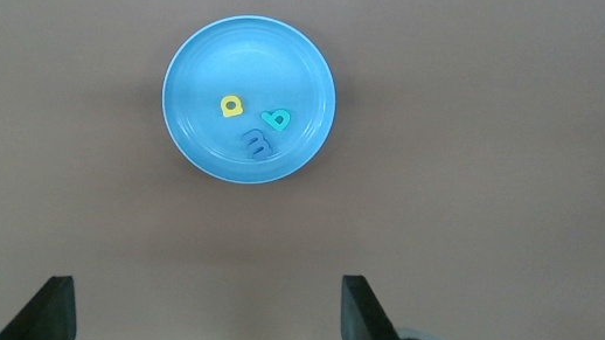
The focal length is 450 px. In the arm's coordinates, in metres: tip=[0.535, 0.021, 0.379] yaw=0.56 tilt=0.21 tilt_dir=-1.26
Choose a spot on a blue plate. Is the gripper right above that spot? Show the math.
Blue plate: pixel (249, 92)
Going straight down, the gripper lands at: (245, 75)
Gap right in the picture: about 0.004 m
Gap up in the picture: about -0.020 m
Picture right, in the arm's axes = (cos(yaw), sin(yaw)) = (cos(0.56), sin(0.56)) = (0.847, 0.531)
Picture up, in the arm's axes = (-sin(yaw), cos(yaw)) = (-0.531, 0.847)
Move = gap right * picture right + gap up * picture up = 0.004 * (0.847, 0.531) + (-0.020) * (-0.531, 0.847) = (0.014, -0.015) m
Goal = tip + move = (0.535, 0.021) + (0.014, -0.015) = (0.549, 0.006) m
Length of the move = sqrt(0.014^2 + (-0.015)^2) = 0.021 m
Lined up (within 0.02 m)? 0.021 >= 0.02, so no
